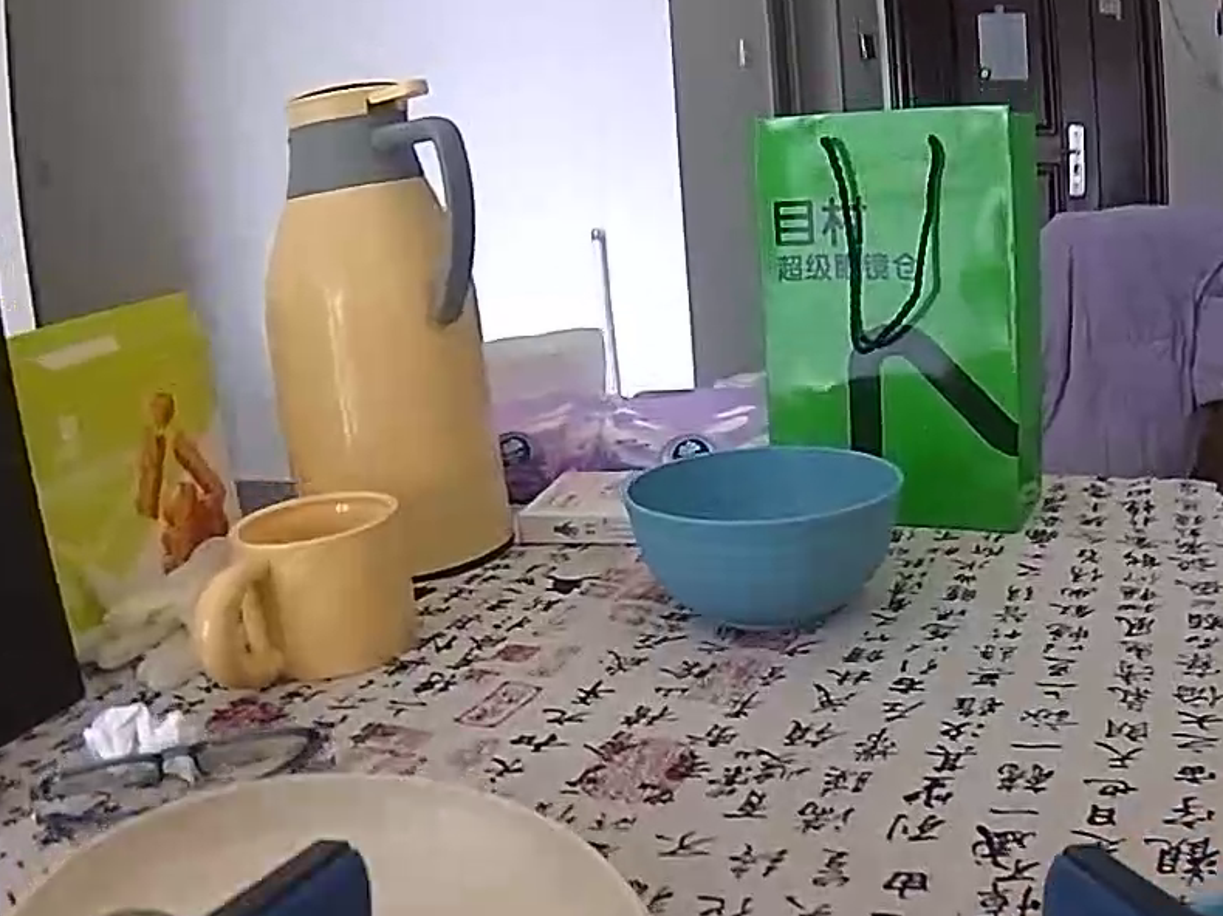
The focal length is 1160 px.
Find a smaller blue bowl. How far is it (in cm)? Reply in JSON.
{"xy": [754, 534], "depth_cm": 54.6}
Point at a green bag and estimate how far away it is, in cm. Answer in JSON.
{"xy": [901, 262], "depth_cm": 69.9}
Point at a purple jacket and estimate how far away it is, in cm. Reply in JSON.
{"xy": [1151, 296], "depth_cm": 126.2}
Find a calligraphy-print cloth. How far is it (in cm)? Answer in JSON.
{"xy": [832, 813], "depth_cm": 43.3}
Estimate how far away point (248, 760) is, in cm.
49.5
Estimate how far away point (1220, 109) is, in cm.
418.2
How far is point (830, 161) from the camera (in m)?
0.70
